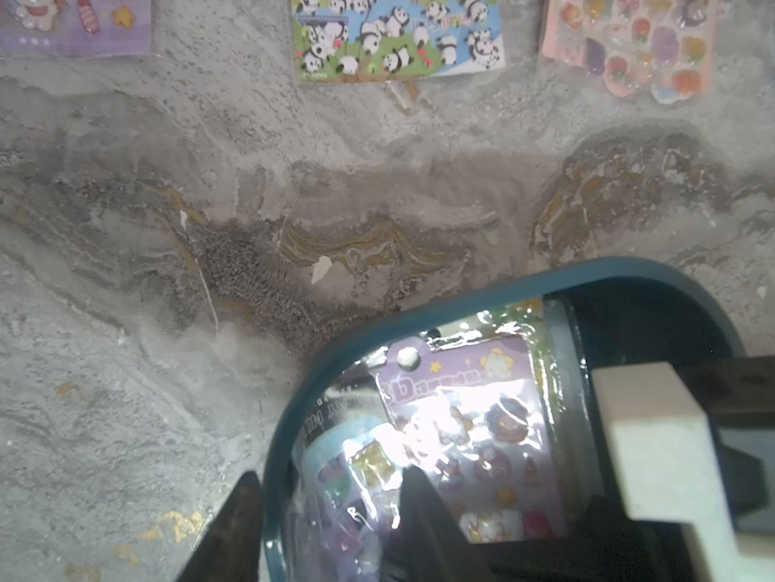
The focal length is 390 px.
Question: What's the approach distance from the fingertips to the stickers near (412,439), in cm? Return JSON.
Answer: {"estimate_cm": 4.7}

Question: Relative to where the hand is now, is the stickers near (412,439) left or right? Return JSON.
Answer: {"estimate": "right"}

